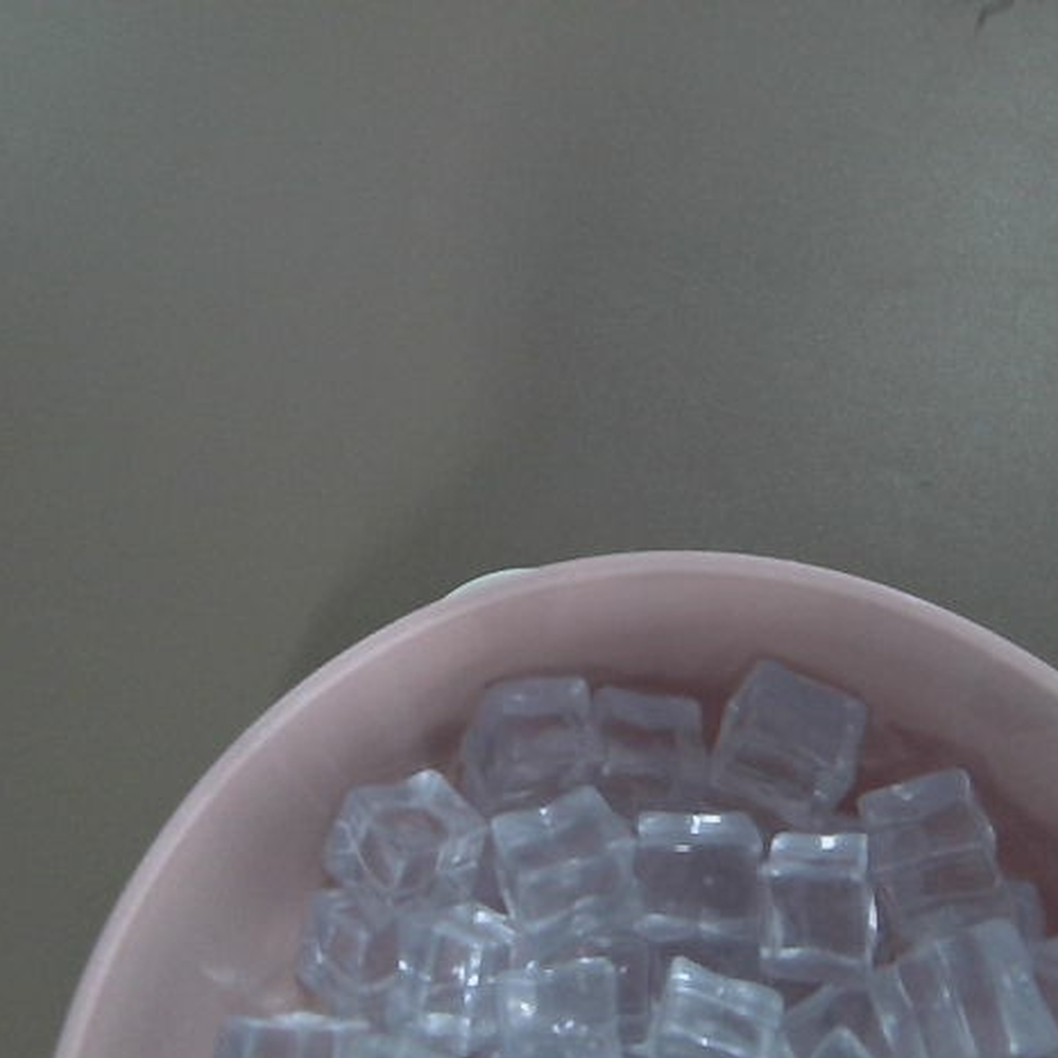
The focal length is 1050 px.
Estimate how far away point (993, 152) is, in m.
0.299
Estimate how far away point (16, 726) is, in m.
0.286
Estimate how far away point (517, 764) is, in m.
0.209
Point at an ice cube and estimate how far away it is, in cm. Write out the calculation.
Position in the image: (406, 839)
Edges: (326, 841), (485, 836)
Apparent size = sqrt((485 - 326)^2 + (841 - 836)^2) = 159 px
Physical size ≈ 3.2 cm
Distance from the camera = focal length * physical size / apparent size = 1050 * 3.2 / 159 = 21.1 cm
